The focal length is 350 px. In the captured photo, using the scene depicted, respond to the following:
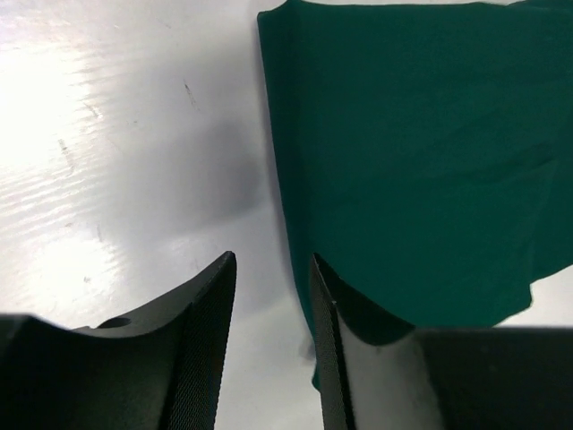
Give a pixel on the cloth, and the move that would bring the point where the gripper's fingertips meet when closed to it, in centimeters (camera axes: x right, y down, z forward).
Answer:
(412, 161), offset (8.8, -5.4, 7.8)

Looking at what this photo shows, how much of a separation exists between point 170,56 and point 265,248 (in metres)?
0.12

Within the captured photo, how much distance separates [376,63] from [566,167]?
0.686 feet

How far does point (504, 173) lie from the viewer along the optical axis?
260 millimetres

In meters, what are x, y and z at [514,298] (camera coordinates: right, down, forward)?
(0.202, 0.072, 0.305)

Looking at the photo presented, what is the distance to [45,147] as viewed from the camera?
161 millimetres

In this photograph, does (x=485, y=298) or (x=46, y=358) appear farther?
(x=485, y=298)

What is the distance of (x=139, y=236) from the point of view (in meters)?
0.19

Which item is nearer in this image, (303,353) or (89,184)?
(89,184)

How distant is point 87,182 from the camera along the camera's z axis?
0.563ft

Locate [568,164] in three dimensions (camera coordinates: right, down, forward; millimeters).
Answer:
(236, -44, 289)

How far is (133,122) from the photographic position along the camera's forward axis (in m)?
0.17

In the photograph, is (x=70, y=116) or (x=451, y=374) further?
(x=70, y=116)

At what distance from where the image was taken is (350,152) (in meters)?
0.21

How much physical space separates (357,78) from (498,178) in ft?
0.46

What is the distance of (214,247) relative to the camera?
207 millimetres

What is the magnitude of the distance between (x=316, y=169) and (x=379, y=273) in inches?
3.50

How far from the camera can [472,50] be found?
22.0cm
